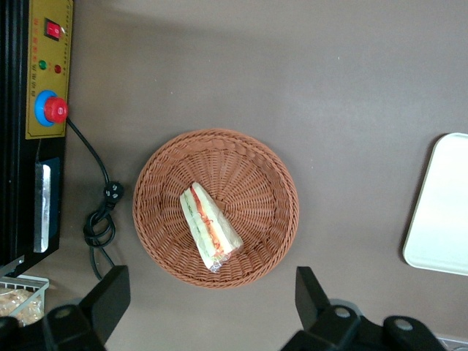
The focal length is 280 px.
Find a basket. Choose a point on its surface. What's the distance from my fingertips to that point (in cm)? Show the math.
Where the fingertips would meet: at (214, 270), depth ≈ 16.3 cm
Basket: at (257, 175), depth ≈ 53.2 cm
Ahead = object depth - fingertip depth = 53.2 - 16.3 = 36.9 cm
Right of the fingertips ≈ 5.3 cm
Down from the fingertips ≈ -6.0 cm
Total distance = sqrt(ahead^2 + right^2 + down^2) = sqrt(36.9^2 + 5.3^2 + (-6.0)^2) = 37.8 cm
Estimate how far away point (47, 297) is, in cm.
60.7
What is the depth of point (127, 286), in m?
0.15
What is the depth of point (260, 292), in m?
0.59
